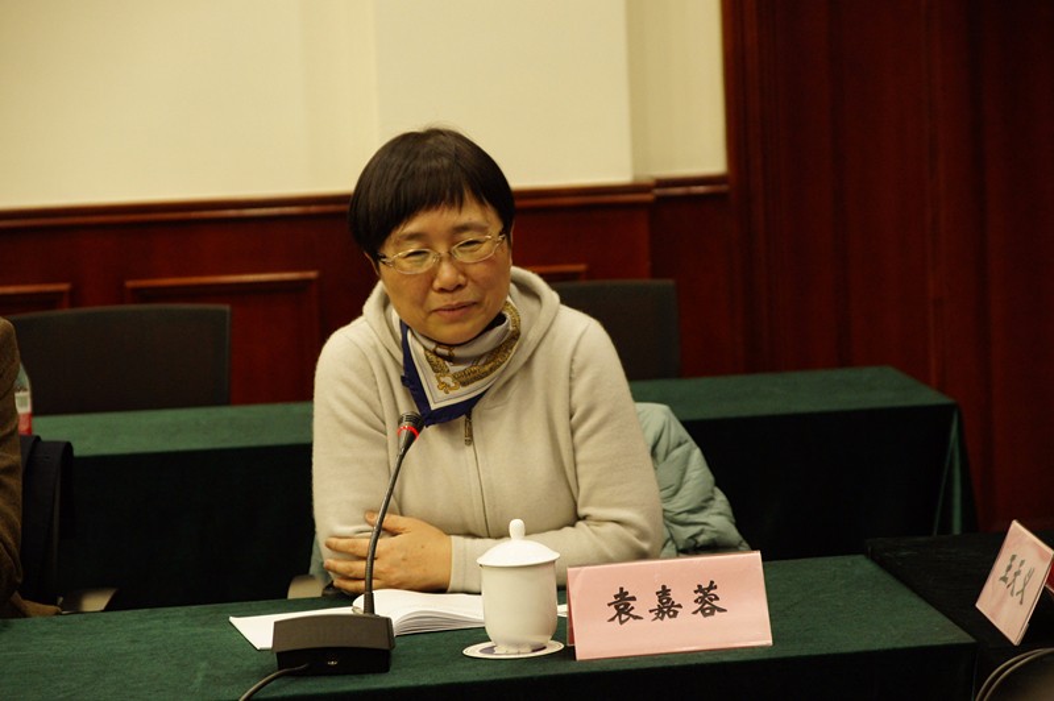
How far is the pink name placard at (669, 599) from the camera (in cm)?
334.2
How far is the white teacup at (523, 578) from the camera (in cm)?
334.7
